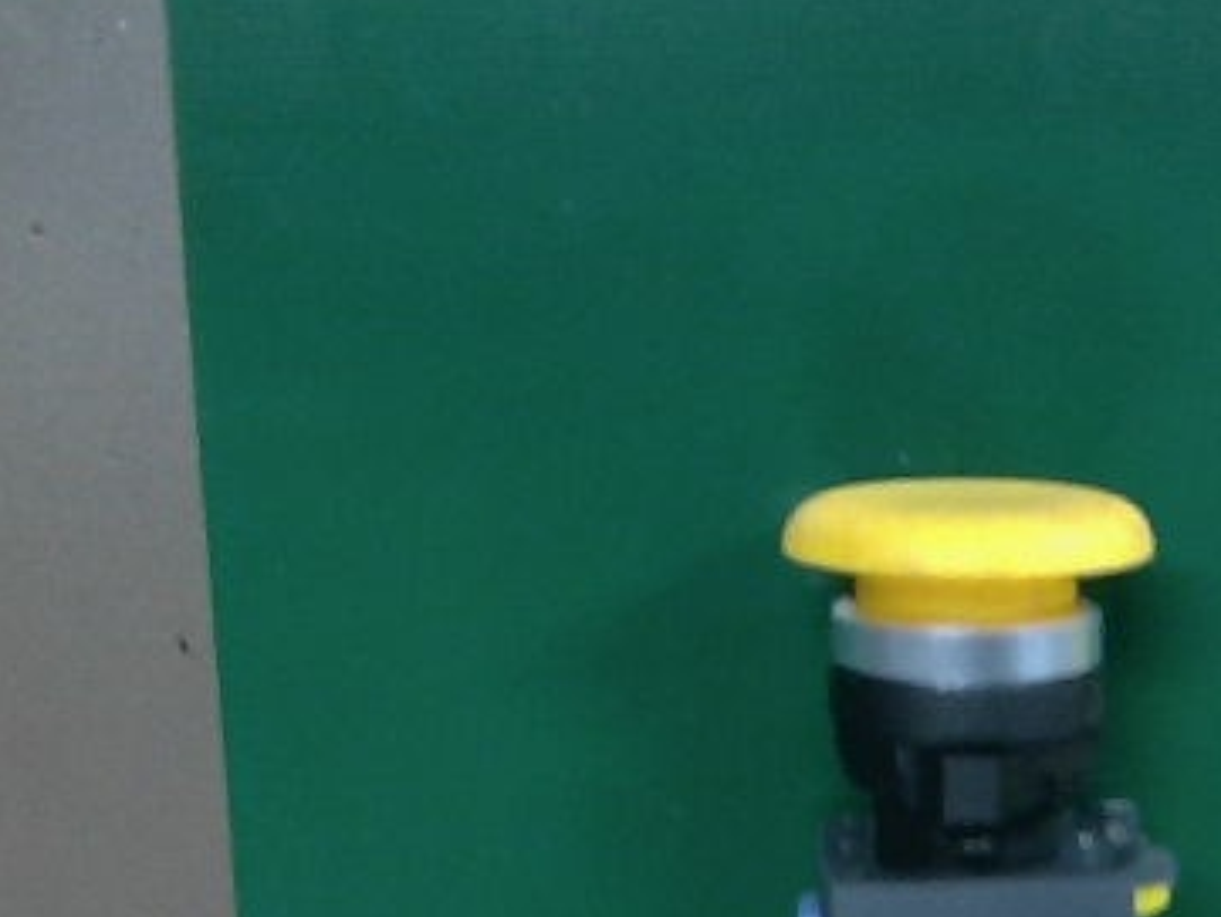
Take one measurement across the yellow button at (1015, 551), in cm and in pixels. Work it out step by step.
Physical size ~ 4.0 cm
Opposite edges: (786, 551), (1151, 551)
Size in the image = 1151 - 786 = 365 px
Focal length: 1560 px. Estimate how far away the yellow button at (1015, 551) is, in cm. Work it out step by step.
Distance = focal length * physical size / size in the image = 1560 * 4.0 / 365 = 17.1 cm
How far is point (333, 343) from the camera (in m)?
0.174
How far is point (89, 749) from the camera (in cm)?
25.0
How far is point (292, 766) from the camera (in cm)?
17.8
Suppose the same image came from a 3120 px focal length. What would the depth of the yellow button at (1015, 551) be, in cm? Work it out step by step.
Distance = focal length * physical size / size in the image = 3120 * 4.0 / 365 = 34.2 cm
